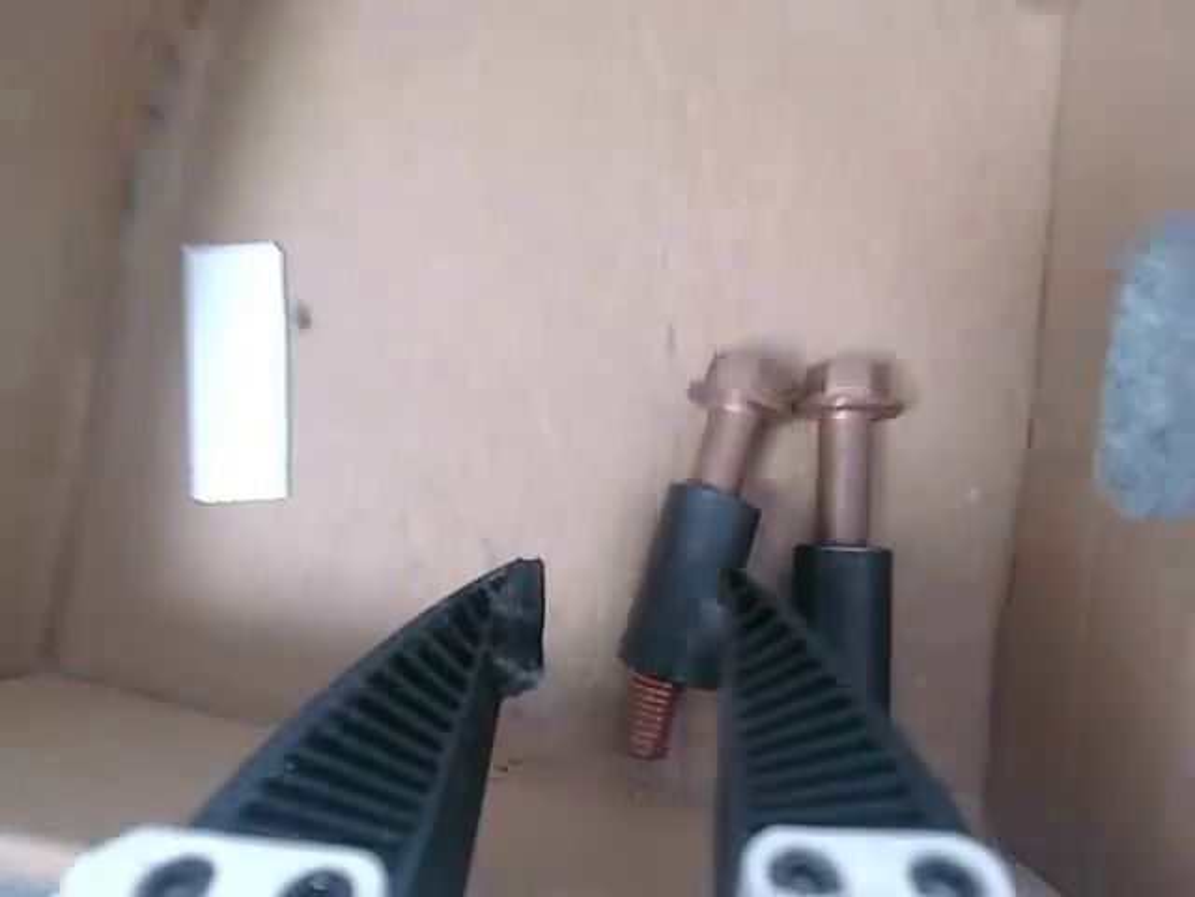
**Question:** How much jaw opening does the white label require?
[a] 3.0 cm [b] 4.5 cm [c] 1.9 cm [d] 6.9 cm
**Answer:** [c] 1.9 cm

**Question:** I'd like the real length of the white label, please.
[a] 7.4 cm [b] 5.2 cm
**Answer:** [b] 5.2 cm

